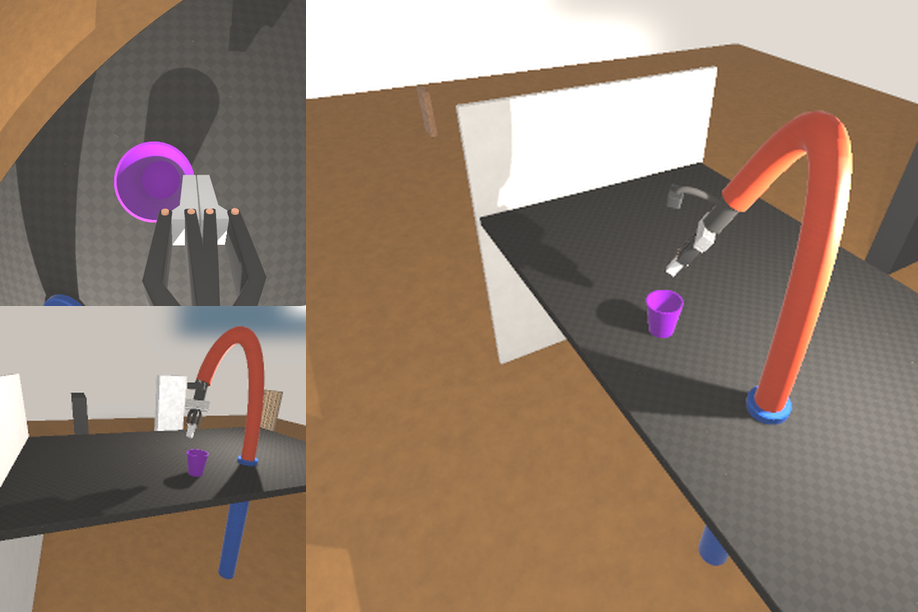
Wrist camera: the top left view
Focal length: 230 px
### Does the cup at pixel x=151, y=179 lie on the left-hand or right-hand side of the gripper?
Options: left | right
left

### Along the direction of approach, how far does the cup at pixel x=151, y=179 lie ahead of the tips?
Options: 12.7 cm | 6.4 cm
12.7 cm

